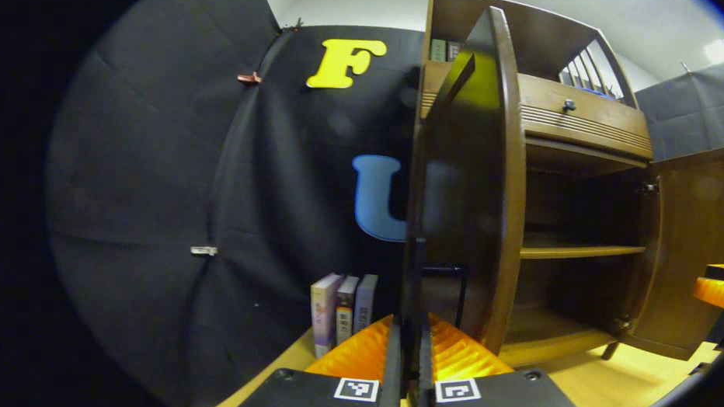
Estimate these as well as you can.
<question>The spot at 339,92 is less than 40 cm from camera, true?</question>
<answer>No.</answer>
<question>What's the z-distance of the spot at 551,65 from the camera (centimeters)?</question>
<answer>Approximately 62.4 cm.</answer>
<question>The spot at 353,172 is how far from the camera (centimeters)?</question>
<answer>It's about 81.9 cm away.</answer>
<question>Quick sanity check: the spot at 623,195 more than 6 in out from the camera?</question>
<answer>Yes.</answer>
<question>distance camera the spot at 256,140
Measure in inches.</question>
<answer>Estimated at 33.1 in.</answer>
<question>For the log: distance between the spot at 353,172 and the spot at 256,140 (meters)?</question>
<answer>The distance is about 0.396 m.</answer>
